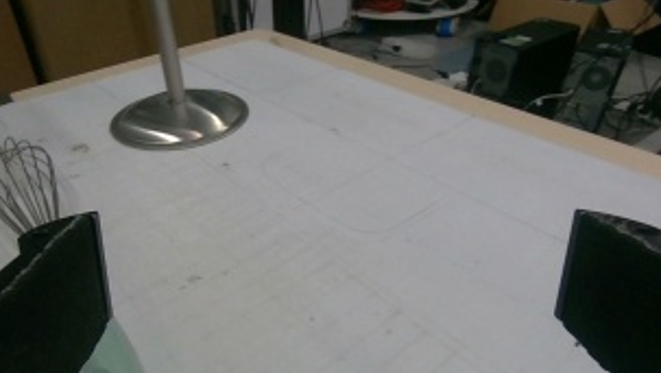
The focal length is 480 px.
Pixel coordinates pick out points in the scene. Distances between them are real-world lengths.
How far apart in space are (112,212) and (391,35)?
2725 millimetres

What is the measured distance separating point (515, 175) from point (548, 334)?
17.0 cm

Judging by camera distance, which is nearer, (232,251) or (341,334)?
(341,334)

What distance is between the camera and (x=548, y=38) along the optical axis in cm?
167.6

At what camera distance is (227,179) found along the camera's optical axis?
401 millimetres

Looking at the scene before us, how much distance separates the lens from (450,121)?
19.46 inches

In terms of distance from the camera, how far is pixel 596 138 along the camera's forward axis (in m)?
0.469

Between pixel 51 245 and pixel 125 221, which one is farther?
pixel 125 221

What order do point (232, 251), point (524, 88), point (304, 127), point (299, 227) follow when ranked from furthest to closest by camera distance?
point (524, 88)
point (304, 127)
point (299, 227)
point (232, 251)

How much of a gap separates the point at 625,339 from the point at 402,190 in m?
0.312

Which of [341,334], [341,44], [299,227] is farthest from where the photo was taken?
[341,44]

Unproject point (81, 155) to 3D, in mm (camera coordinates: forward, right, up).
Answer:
(434, -239, 30)

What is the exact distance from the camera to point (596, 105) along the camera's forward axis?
1.664 meters

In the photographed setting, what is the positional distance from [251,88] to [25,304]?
53.2 cm

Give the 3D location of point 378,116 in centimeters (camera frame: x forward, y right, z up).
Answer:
(50.5, 4.8, 7.2)

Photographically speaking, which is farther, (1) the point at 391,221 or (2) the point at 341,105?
(2) the point at 341,105

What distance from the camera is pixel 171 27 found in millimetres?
451

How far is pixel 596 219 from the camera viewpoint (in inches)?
3.19

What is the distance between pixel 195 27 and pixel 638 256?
1.784 m

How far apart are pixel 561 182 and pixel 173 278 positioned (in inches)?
12.29

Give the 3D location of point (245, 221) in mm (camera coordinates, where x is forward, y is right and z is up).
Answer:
(353, -65, -26)

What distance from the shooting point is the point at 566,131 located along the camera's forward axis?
0.481 metres

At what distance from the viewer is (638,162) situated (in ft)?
1.418
